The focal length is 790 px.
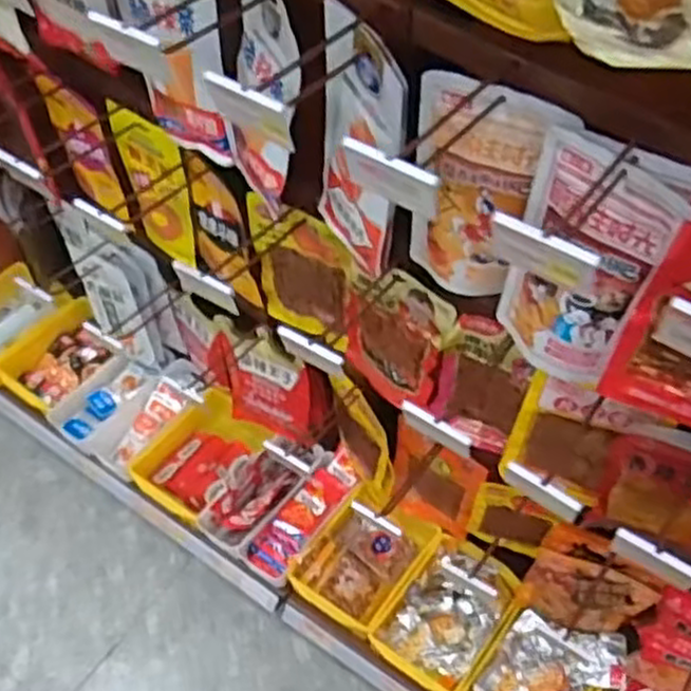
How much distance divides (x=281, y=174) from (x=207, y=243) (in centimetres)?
33.6

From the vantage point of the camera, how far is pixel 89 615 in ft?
5.030

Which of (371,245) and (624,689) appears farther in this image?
(624,689)

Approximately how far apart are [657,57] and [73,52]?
29.75 inches

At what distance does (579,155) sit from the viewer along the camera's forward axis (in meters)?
0.709

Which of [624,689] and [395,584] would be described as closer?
[624,689]

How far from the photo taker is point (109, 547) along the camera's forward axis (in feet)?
5.335

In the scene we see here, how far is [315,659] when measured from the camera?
147.1 centimetres

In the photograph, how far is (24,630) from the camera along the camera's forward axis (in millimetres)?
1519

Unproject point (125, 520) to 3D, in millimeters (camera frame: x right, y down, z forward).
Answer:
(-467, 376, 1652)

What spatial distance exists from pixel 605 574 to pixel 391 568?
44.3 cm

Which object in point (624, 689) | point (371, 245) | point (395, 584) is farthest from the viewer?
point (395, 584)

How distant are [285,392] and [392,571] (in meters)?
0.382

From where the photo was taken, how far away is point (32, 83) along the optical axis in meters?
1.232

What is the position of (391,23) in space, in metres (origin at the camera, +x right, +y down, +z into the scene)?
(0.044, -0.293, 0.788)

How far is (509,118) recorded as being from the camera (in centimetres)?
76.8

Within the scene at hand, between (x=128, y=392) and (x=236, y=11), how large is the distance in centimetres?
86.0

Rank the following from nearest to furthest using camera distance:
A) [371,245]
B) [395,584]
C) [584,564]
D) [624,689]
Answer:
1. [371,245]
2. [584,564]
3. [624,689]
4. [395,584]

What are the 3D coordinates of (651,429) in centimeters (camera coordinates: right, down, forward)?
(36.2, 10.2, 91.9)

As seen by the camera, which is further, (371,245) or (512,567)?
(512,567)

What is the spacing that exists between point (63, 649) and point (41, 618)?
8.9 centimetres

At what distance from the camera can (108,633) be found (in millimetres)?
1500

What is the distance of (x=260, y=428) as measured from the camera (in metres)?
1.494
